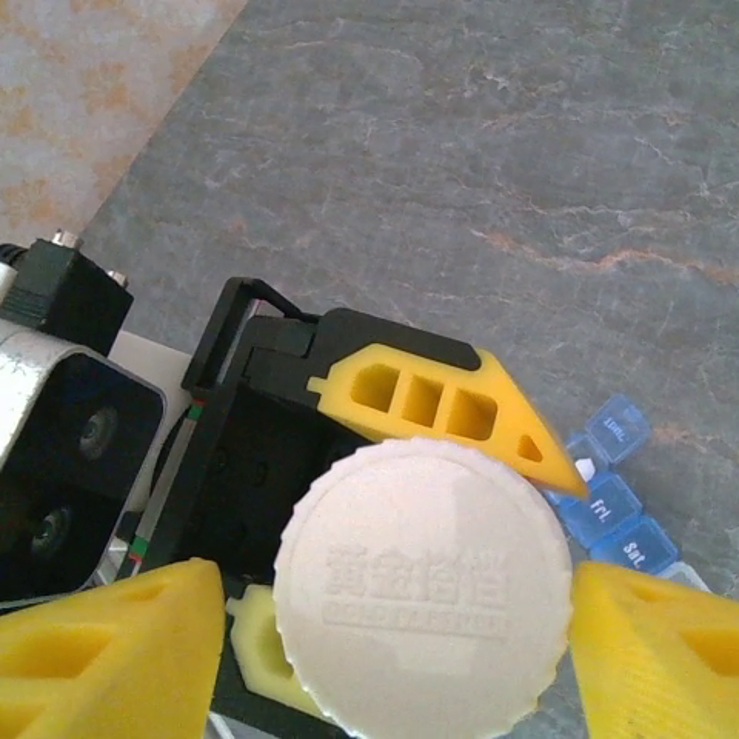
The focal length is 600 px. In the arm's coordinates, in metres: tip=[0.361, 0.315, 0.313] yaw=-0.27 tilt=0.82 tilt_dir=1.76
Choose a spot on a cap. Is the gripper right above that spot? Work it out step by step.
Cap: pixel (424, 568)
Where the gripper would land: (396, 590)
Offset right in the picture ≈ 0.010 m
Offset up in the picture ≈ 0.004 m
Picture right, in the arm's axes = (cos(yaw), sin(yaw)) = (cos(-0.27), sin(-0.27)) = (0.964, -0.267)
Picture up, in the arm's axes = (-sin(yaw), cos(yaw)) = (0.267, 0.964)
Move = offset right × picture right + offset up × picture up = 0.010 × (0.964, -0.267) + 0.004 × (0.267, 0.964) = (0.011, 0.001) m
Target = tip + move = (0.361, 0.315) + (0.011, 0.001) = (0.372, 0.316) m
Distance to move = √(0.011² + 0.001²) = 0.011 m
Lined up (within 0.02 m)? 0.011 < 0.02, so yes
